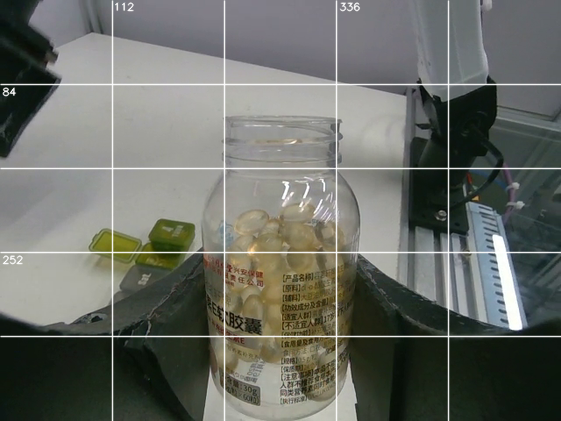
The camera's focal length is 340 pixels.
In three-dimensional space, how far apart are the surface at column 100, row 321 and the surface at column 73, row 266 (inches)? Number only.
12.1
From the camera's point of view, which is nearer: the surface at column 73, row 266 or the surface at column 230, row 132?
surface at column 230, row 132
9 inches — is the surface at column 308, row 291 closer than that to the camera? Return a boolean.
true
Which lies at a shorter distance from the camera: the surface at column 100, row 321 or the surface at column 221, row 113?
surface at column 100, row 321
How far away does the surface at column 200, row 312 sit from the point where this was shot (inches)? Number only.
4.3
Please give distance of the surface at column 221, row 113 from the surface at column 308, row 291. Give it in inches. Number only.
20.0
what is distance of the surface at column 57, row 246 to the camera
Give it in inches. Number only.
13.5
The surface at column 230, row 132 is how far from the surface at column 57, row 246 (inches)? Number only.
12.9
